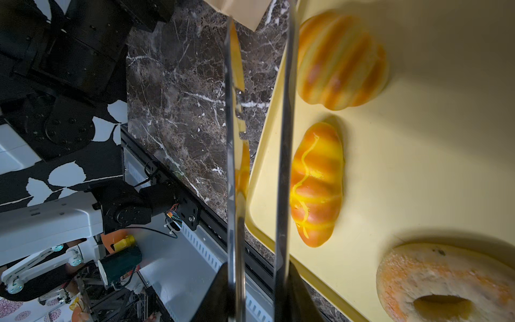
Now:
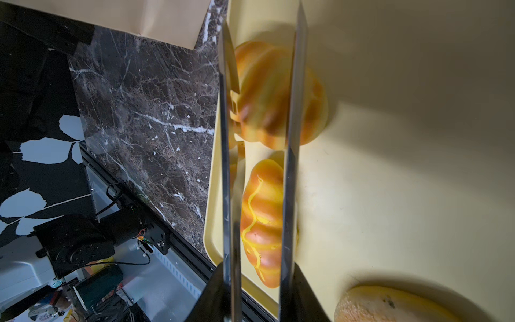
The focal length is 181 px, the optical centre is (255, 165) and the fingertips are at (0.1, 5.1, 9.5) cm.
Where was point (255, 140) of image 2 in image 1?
[316, 101]
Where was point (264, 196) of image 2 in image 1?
[319, 151]
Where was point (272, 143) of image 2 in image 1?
[334, 102]
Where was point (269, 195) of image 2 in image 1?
[325, 151]
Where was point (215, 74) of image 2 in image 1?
[273, 52]
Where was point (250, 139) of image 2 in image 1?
[312, 100]
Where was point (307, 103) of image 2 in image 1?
[372, 63]
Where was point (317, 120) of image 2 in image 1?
[379, 80]
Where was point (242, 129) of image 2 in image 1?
[306, 91]
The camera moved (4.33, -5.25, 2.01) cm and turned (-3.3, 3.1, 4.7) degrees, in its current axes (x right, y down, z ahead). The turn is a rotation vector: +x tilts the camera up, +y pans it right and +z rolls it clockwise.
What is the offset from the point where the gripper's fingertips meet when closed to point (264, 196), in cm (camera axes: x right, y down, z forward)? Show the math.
Match in image 1: (319, 151)
Lens distortion: small
Without the rotation = (319, 151) rotated by (3.3, -3.1, -4.7) degrees = (307, 136)
Parallax in y = 136 - 196 = -60 px
Pixels from centre = 136 - 165 = -29 px
Depth = (focal length * move down - pixels from centre * move ahead) / parallax = (181 * (-5.25) - (-29) * 2.01) / (-60) = (-950.25 - (-58.29)) / (-60) = -891.96 / (-60) = 14.9 cm
Right of the camera ~ 0.8 cm
Down from the camera ~ 2.3 cm
Offset = (right, down, depth) - fingertips = (0.8, 2.3, 14.9) - (0.1, 5.1, 9.5) = (0.7, -2.8, 5.4) cm
Between the fingers? no
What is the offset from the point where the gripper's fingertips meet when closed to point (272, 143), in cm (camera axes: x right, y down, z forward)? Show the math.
Match in image 1: (334, 102)
Lens distortion: small
Without the rotation = (334, 102) rotated by (3.3, -3.1, -4.7) degrees = (318, 86)
Parallax in y = 86 - 143 = -57 px
Pixels from centre = 86 - 165 = -79 px
Depth = (focal length * move down - pixels from centre * move ahead) / parallax = (181 * (-5.25) - (-79) * 2.01) / (-57) = (-950.25 - (-158.79)) / (-57) = -791.46 / (-57) = 13.9 cm
Right of the camera = (x - centre x) * depth / focal length = (272 - 255) * 13.9 / 181 = 1.3 cm
Down from the camera = (y - centre y) * depth / focal length = (143 - 165) * 13.9 / 181 = -1.7 cm
Offset = (right, down, depth) - fingertips = (1.3, -1.7, 13.9) - (0.1, 5.1, 9.5) = (1.2, -6.8, 4.4) cm
Between the fingers? no
